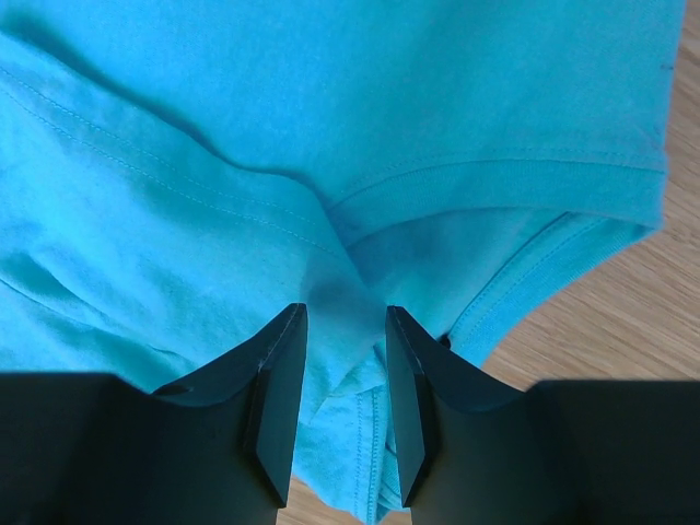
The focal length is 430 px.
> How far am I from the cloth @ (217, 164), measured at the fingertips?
6.9 centimeters.
